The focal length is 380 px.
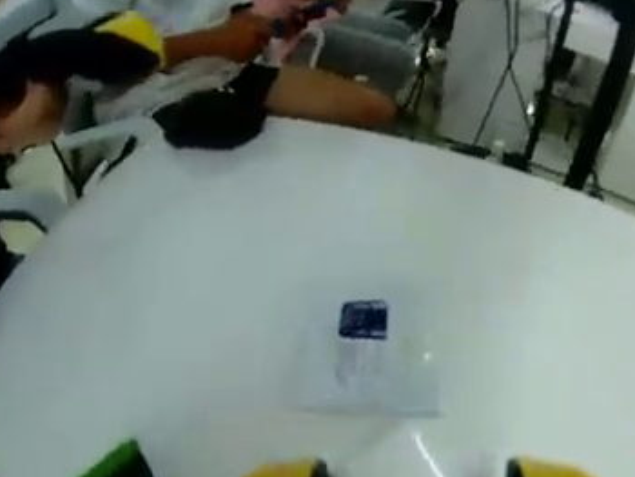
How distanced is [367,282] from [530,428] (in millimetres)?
103

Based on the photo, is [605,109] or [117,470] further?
[605,109]

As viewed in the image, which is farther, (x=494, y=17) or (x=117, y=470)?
(x=494, y=17)

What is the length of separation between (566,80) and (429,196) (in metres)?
1.704

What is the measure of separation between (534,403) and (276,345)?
4.53 inches

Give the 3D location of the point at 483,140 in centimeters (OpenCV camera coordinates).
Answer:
(70.7, -45.8, 154.4)

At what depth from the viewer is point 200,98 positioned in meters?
0.301

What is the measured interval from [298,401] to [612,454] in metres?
0.137

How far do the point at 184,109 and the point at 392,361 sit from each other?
0.862ft

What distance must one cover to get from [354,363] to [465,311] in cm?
5.9

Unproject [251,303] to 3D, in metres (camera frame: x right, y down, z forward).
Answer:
(-0.033, 0.030, 0.182)

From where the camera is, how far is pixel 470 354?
15.0 cm

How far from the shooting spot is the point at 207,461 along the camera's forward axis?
0.127m

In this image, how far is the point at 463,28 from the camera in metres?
1.337

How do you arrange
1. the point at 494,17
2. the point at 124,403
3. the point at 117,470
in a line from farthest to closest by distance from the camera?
1. the point at 494,17
2. the point at 124,403
3. the point at 117,470

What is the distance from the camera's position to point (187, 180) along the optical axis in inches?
10.49

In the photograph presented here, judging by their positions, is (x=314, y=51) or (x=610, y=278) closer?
(x=610, y=278)

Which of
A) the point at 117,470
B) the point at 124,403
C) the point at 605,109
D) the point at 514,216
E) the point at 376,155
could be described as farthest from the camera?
the point at 605,109

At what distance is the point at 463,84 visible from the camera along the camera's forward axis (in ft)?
4.860

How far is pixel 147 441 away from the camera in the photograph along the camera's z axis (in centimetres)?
13.4

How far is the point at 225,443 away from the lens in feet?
0.434

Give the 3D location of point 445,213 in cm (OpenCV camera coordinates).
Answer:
(7.6, -1.6, 22.0)

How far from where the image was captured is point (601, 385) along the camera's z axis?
0.128m
